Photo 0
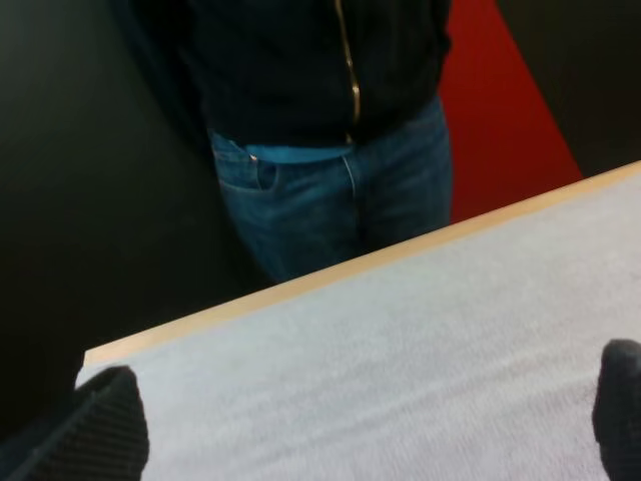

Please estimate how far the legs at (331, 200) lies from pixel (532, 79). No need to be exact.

46 cm

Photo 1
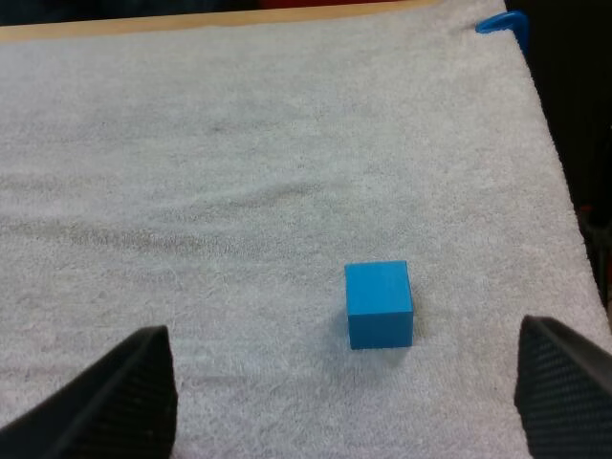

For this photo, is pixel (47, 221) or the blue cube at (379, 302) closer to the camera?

The blue cube at (379, 302)

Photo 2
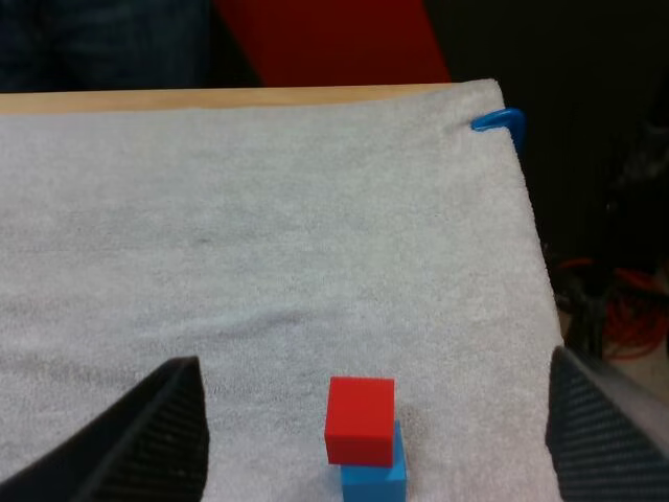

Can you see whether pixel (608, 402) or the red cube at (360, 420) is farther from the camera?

The red cube at (360, 420)

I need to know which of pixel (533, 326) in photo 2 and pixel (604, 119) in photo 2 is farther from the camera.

Pixel (604, 119) in photo 2

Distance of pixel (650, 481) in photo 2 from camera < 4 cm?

No

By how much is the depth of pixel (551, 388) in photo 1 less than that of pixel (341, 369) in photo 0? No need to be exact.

50 cm

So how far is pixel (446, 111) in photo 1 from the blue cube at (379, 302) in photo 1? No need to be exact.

24 cm

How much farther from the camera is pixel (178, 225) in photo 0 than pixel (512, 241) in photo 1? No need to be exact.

66 cm

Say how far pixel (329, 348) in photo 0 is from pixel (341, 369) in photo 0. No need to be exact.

3 cm

